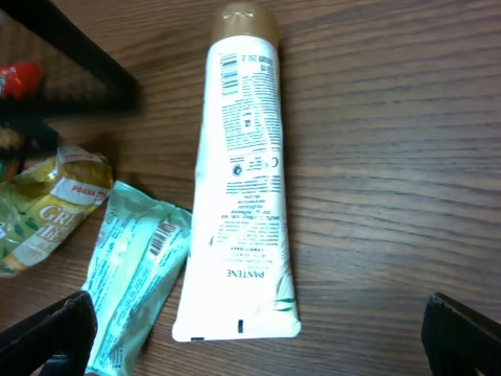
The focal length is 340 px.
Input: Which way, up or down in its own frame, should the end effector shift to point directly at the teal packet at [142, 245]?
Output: down
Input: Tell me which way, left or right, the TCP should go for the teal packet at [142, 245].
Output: left
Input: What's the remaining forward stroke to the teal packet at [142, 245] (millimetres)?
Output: 124 millimetres
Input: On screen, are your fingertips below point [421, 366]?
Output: no
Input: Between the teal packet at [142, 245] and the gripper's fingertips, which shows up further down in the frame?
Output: the gripper's fingertips
